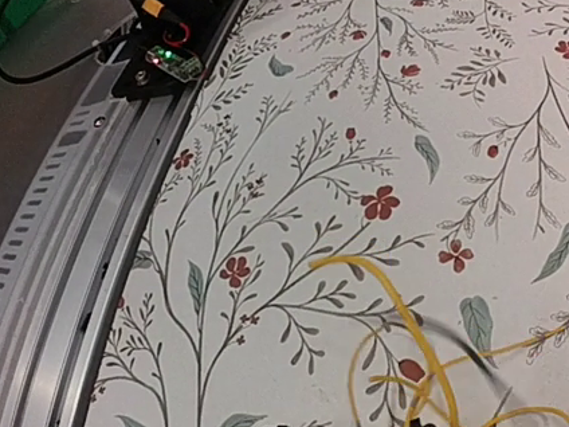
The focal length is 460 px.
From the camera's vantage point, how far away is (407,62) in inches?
10.52

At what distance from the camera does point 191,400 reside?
191 mm

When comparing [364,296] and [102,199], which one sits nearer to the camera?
[364,296]

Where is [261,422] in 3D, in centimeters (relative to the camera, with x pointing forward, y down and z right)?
(17.6, 8.6, -1.1)

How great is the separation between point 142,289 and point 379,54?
202mm

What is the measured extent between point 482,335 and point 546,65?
0.173 meters

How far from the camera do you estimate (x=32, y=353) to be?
23.3cm

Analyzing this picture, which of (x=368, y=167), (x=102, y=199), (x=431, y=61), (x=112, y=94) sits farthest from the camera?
(x=112, y=94)

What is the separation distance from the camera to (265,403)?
18.0 centimetres

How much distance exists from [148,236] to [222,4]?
22.4 centimetres

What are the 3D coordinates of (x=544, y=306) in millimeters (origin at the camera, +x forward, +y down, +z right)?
(163, 39, 105)

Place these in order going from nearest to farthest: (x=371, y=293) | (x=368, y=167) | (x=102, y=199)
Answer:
(x=371, y=293), (x=368, y=167), (x=102, y=199)

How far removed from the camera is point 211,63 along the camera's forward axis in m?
0.328

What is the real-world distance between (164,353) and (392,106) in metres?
0.179

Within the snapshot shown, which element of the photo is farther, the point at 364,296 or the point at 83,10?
the point at 83,10

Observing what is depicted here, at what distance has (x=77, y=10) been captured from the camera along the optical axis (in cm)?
51.8

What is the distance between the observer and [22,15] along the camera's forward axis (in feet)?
1.901

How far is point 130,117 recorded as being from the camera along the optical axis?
32.4 cm

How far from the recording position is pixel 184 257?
0.237 m

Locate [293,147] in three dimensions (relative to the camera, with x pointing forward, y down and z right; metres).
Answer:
(0.255, -0.037, 0.005)

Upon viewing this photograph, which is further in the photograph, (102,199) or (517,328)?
(102,199)

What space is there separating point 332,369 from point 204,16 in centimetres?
29.6

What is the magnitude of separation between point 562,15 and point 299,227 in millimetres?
233
